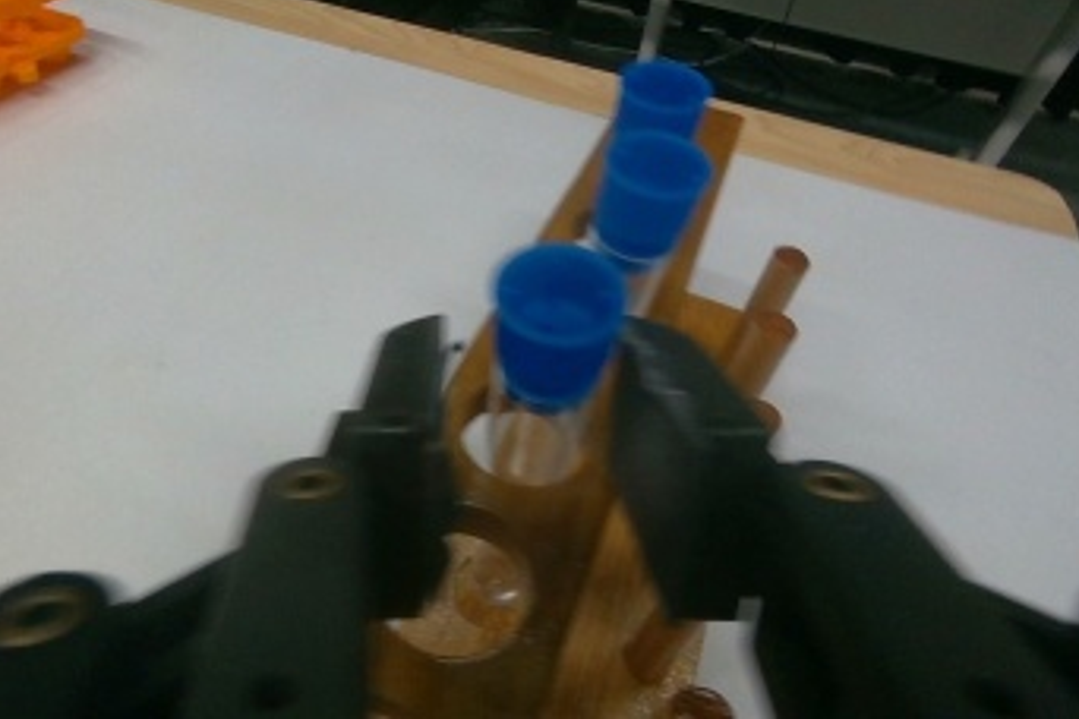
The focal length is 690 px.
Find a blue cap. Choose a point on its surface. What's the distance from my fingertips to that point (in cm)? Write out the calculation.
Where the fingertips would meet: at (516, 392), depth ~ 11.2 cm
Blue cap: at (560, 285), depth ~ 7.6 cm
Forward = object depth - fingertip depth = 7.6 - 11.2 = -3.6 cm
Right of the fingertips ~ 0.2 cm
Down from the fingertips ~ -1.4 cm
Straight-line distance = sqrt(forward**2 + right**2 + down**2) = sqrt((-3.6)**2 + 0.2**2 + (-1.4)**2) = 3.9 cm
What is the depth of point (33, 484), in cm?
20.1
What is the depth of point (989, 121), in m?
1.670
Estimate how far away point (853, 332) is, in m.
0.262
